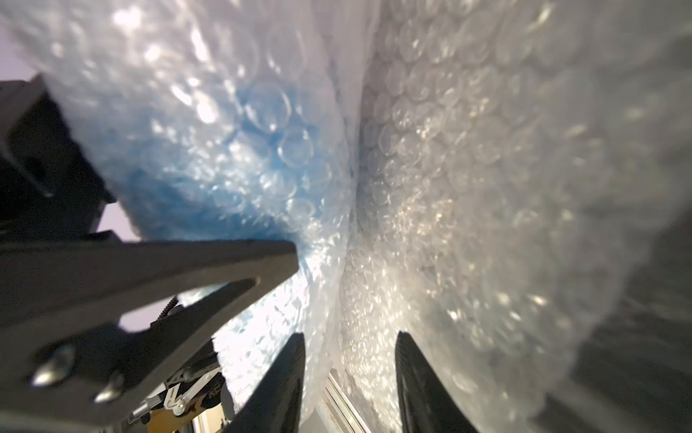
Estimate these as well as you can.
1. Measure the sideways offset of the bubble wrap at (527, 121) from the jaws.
Right by 4 cm
